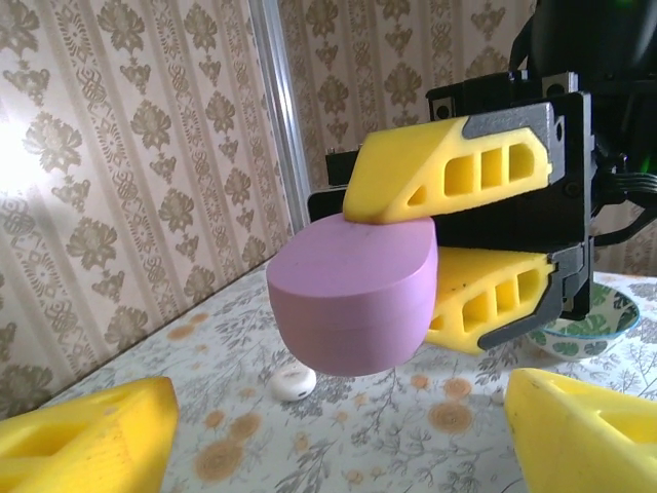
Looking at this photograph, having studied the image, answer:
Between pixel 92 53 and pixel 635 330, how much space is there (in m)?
0.750

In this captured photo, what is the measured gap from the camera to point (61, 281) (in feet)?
1.673

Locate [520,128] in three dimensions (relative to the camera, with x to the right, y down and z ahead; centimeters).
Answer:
(5.5, -3.5, 11.6)

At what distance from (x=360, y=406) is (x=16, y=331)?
16.36 inches

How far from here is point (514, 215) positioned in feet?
0.513

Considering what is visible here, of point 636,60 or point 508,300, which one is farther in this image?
point 636,60

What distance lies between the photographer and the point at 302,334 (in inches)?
3.46

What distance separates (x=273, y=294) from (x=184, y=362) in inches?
19.32

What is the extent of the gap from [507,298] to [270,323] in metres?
0.488

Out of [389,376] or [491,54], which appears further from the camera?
[491,54]

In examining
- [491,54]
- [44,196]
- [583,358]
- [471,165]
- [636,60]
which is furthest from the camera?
[491,54]

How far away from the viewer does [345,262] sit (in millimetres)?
91

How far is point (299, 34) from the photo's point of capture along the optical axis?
74.5cm

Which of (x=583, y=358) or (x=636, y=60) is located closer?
(x=636, y=60)

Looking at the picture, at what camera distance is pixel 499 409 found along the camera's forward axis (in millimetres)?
375

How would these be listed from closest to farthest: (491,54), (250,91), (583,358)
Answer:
(583,358)
(491,54)
(250,91)

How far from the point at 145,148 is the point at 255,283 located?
0.286 meters

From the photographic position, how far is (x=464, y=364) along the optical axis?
17.40 inches

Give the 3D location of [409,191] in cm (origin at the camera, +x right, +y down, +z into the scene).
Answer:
(2.0, -1.5, 10.5)

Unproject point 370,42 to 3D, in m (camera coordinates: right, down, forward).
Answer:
(0.065, -0.351, 0.684)

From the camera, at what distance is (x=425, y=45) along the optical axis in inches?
25.14

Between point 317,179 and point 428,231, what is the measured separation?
767 mm

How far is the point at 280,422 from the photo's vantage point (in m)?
0.401
